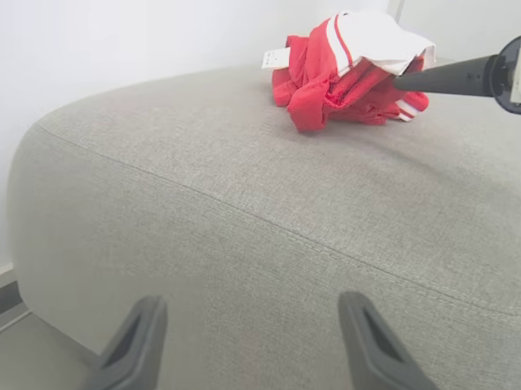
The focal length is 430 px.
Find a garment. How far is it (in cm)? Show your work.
Position in the image: (355, 51)
Endpoints: (348, 13), (357, 120)
Apparent size = √((357 − 348)² + (120 − 13)²) = 107 px
Physical size ≈ 10.0 cm
Depth = focal length × physical size ÷ apparent size = 430 × 10.0 ÷ 107 = 40.2 cm
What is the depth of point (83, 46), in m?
0.572
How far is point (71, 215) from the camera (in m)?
0.403
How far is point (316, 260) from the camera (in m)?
0.307
